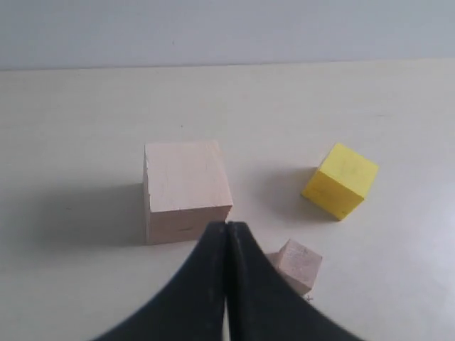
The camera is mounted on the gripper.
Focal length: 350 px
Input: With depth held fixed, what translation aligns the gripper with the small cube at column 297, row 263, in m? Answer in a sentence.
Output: The horizontal and vertical correction to target the small cube at column 297, row 263 is 0.071 meters to the right and 0.157 meters down.
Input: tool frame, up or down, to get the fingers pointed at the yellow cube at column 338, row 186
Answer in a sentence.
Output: In the gripper's own frame, the vertical direction toward the yellow cube at column 338, row 186 is down.
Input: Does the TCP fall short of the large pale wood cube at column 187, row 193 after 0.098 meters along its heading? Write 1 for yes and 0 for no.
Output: 1
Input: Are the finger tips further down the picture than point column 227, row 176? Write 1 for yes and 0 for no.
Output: 1.
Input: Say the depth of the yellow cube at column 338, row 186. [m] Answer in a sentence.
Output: From where the picture was taken, the yellow cube at column 338, row 186 is about 0.412 meters away.
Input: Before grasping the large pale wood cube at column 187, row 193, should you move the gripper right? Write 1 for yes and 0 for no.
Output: 0
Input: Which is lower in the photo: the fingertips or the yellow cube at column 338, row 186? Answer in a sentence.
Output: In the photo, the fingertips appear lower than the yellow cube at column 338, row 186.
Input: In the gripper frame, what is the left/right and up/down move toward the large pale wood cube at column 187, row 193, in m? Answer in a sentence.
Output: The sideways and vertical offset from the gripper's axis to the large pale wood cube at column 187, row 193 is 0.040 meters to the left and 0.082 meters down.
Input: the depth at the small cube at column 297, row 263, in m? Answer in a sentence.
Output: The small cube at column 297, row 263 sits 0.357 meters from the camera.
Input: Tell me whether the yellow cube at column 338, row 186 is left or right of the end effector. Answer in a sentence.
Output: To center on the yellow cube at column 338, row 186, the arm must translate right.
